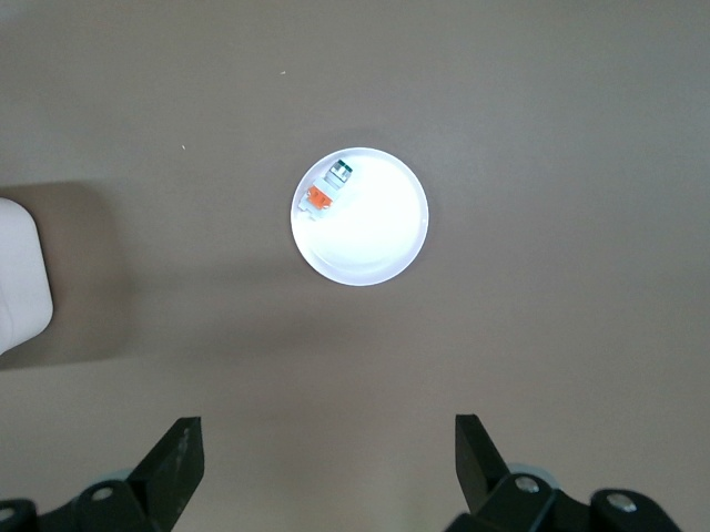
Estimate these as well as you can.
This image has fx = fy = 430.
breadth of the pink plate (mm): 185
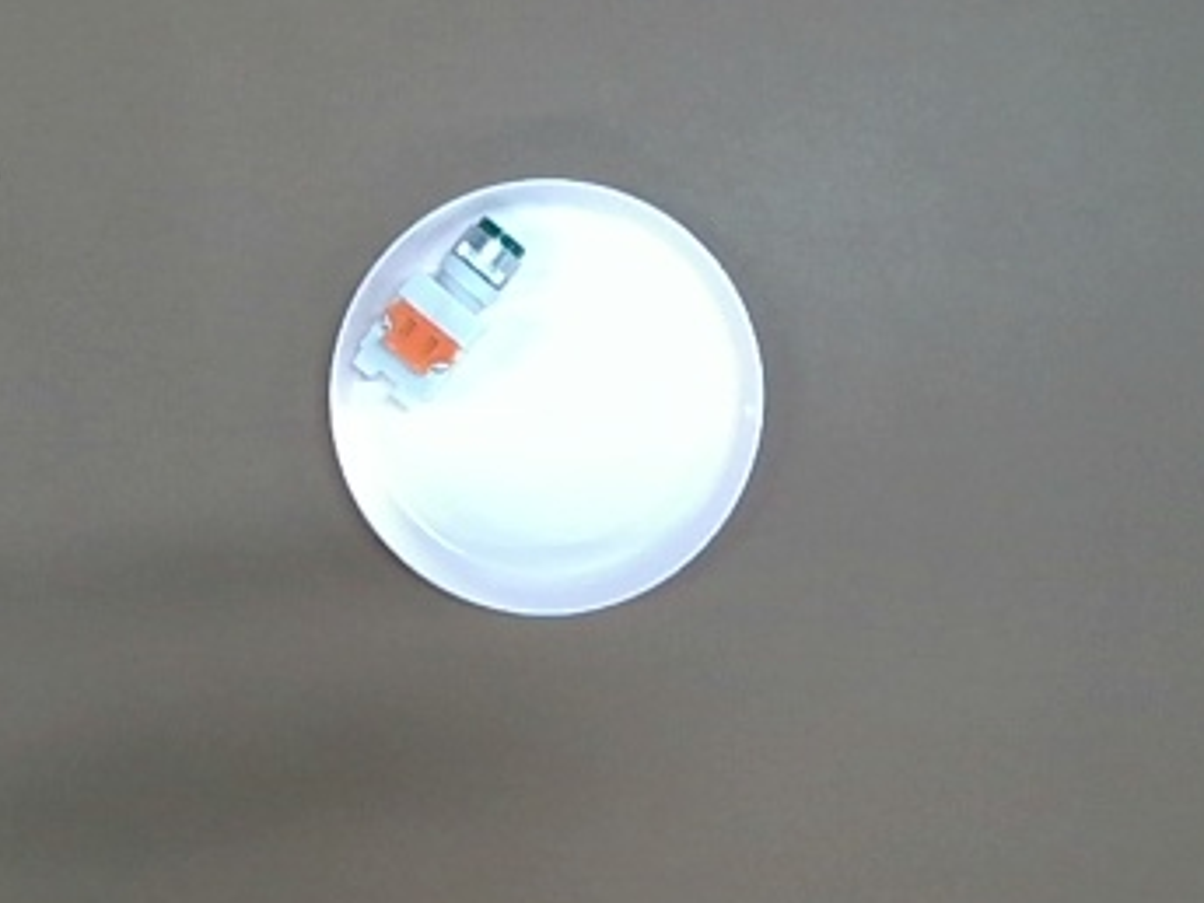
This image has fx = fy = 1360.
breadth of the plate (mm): 186
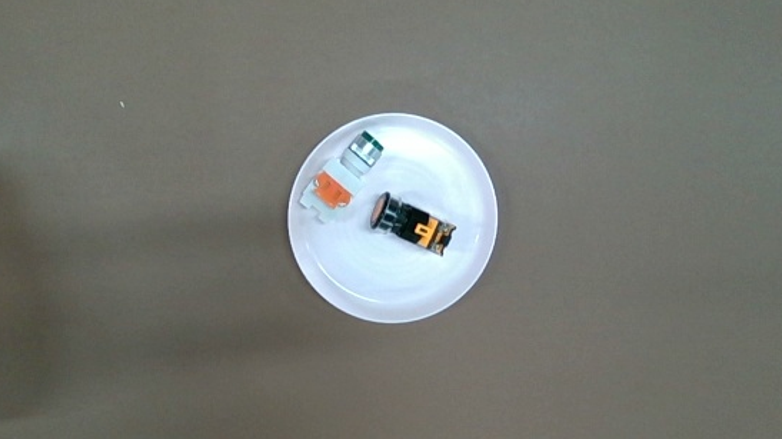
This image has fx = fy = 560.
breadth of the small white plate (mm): 186
